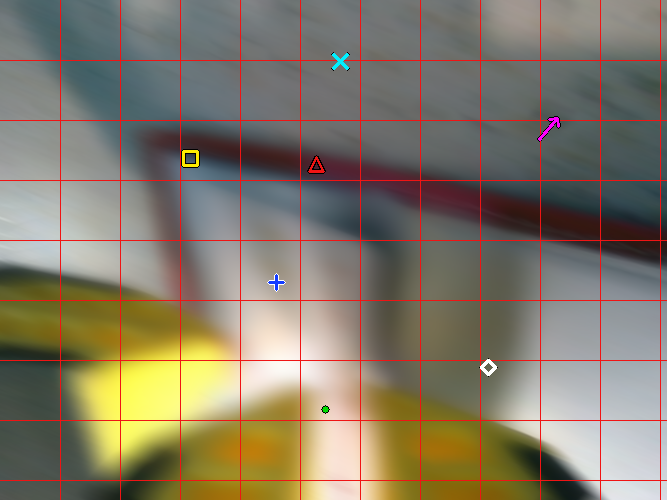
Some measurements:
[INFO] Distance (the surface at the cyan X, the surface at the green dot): 82mm
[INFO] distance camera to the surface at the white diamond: 76mm
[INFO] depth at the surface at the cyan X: 77mm
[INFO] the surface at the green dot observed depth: 106mm
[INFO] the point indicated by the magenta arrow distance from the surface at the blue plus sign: 68mm
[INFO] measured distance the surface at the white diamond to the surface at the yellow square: 91mm
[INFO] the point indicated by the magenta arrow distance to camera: 58mm
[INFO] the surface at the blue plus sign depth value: 100mm
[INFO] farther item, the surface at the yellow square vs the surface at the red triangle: the surface at the yellow square
